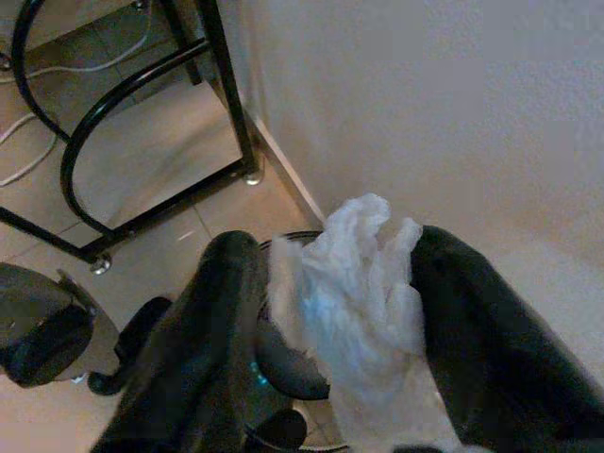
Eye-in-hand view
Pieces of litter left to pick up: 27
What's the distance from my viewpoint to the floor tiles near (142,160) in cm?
77.0 centimeters

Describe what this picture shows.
A black gripper holds a crumpled white tissue above a dark round container on a tiled floor, near a pale wall and a black metal frame.

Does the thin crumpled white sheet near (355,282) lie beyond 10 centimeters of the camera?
No

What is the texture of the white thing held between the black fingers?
It is crumpled and wrinkled, like soft tissue.

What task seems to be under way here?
Throwing away a used tissue.

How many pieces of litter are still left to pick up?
27 pieces

